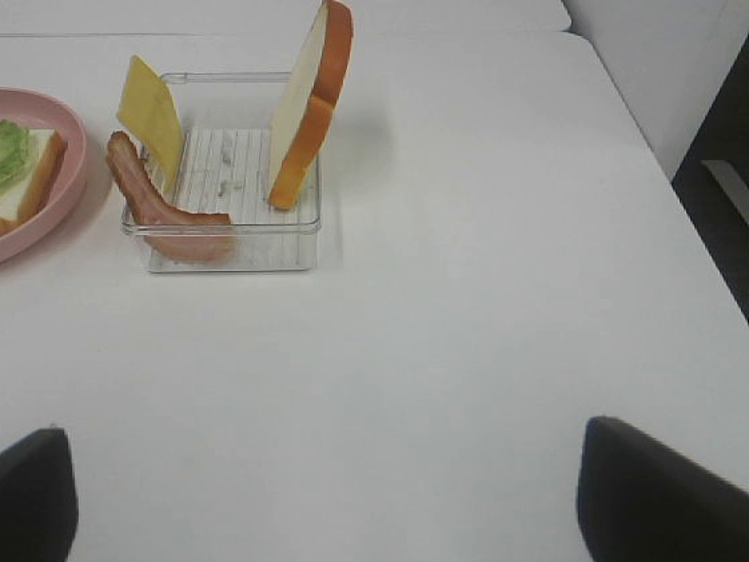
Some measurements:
Measured in the wrist cam image, the bread slice at (x=309, y=100)'s vertical distance from the end effector's aim line is four centimetres up.
Measured left/right from the fingertips, the bacon strip sits eleven centimetres to the left.
Counting only the direction the gripper points, the bacon strip is ahead of the jaw tips by thirty-five centimetres.
Along the tool axis, the bread slice at (x=309, y=100) sits beyond the tool tip by thirty-six centimetres.
